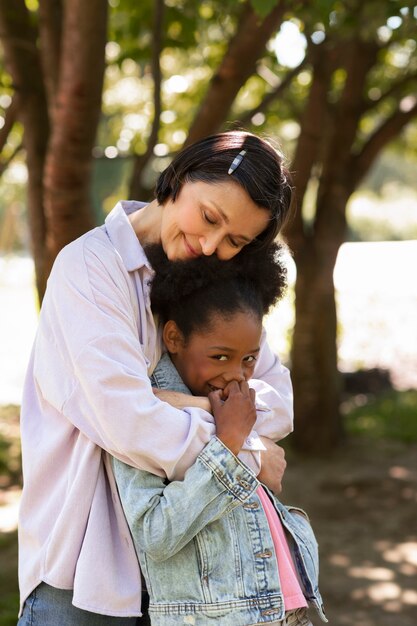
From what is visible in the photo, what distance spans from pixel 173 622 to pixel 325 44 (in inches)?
202

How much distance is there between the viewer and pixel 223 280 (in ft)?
7.68

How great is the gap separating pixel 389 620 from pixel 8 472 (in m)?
3.78

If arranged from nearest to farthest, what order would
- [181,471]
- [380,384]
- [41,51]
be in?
1. [181,471]
2. [41,51]
3. [380,384]

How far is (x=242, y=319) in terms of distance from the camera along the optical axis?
231cm

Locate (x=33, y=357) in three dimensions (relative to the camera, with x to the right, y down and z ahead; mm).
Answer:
(-449, 114, 2279)

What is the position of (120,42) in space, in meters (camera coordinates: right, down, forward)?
(-0.60, -1.84, 6.03)

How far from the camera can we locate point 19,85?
15.6ft

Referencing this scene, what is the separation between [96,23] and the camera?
3795mm

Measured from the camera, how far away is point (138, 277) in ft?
7.48

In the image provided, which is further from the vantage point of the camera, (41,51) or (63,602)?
(41,51)

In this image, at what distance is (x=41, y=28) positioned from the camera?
4484mm

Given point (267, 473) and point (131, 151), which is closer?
point (267, 473)

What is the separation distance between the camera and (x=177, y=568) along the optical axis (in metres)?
2.10

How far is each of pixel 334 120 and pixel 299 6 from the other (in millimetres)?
2927

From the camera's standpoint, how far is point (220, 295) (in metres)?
2.32

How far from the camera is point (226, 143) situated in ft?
7.54

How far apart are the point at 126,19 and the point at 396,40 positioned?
1.77m

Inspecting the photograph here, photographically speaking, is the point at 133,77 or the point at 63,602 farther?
the point at 133,77

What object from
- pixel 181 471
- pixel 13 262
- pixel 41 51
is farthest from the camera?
pixel 13 262

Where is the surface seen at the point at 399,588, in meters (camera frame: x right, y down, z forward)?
(1.14, 1.64, 5.28)

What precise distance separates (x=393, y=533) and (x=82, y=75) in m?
3.94

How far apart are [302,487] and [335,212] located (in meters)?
2.29
